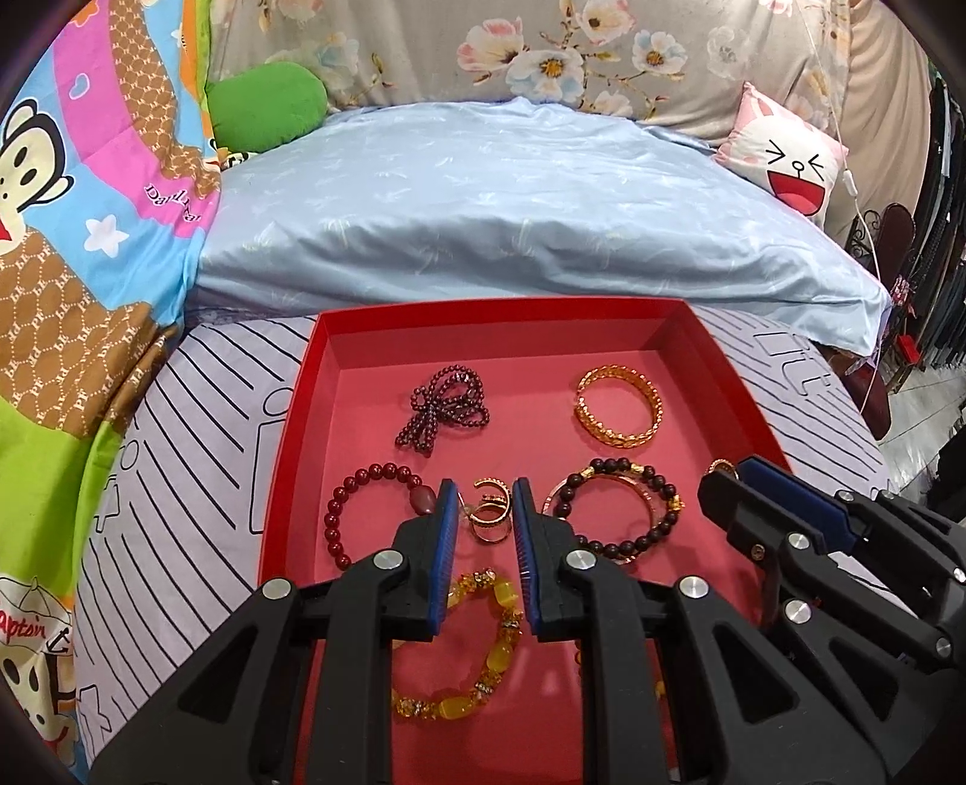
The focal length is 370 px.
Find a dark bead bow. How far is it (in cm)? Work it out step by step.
Position in the image: (444, 408)
Edges: (400, 430), (483, 387)
Size in the image = sqrt((483 - 400)**2 + (430 - 387)**2) = 93 px
Physical size ~ 5.5 cm
Distance = focal length * physical size / size in the image = 370 * 5.5 / 93 = 21.9 cm
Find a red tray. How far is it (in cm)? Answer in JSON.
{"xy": [284, 459], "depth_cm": 14.4}
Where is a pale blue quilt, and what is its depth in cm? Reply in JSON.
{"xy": [514, 212], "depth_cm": 33.4}
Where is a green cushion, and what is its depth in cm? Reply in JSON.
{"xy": [266, 115], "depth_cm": 57.3}
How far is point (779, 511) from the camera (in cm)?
7.9
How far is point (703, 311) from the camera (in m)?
0.298
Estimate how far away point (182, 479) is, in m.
0.176
